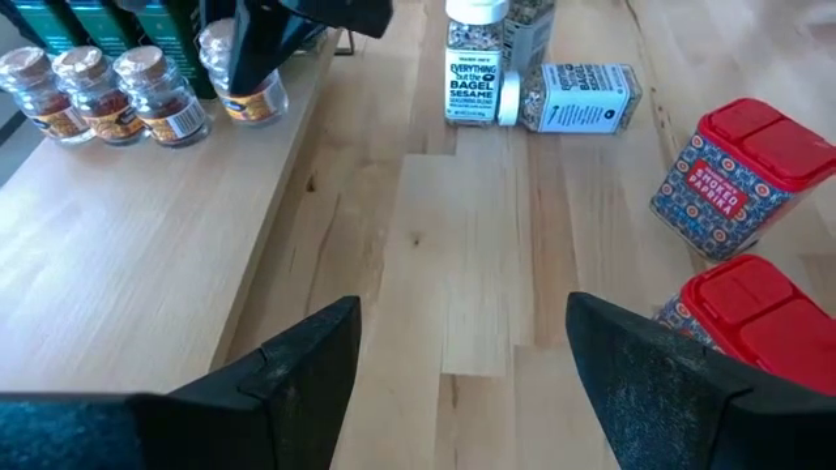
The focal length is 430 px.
Q: lateral delta fingertips to the small jar at (154, 85)
No need to be exact.
A: Left by 18 centimetres.
Q: In the gripper's own coordinates, how far up or down is the cork-topped jar at (88, 78) from its approach axis? No need to be exact.
A: Up by 6 centimetres.
Q: Does the robot need to move its hand up or down, as its camera sees things, to point at the red lid at (762, 319)?
A: Down.
Q: Where is the red paprika tin at (755, 161) relative to my fingertips, in my own frame? No need to be exact.
A: Right by 17 centimetres; up by 2 centimetres; forward by 14 centimetres.
Q: Compute the up-down displacement of the small jar at (154, 85) from the gripper's pointing axis in the gripper frame. No need to be exact.
A: Up by 6 centimetres.
Q: The cork-topped jar at (88, 78) sits on which side of the fingers, left or right?
A: Left.
Q: From the wrist camera, does the red lid at (762, 319) show up left or right of the gripper?
A: Right.
Q: how much further forward from the jaw tips to the cork-topped jar at (88, 78)
No need to be exact.
A: ~19 centimetres.
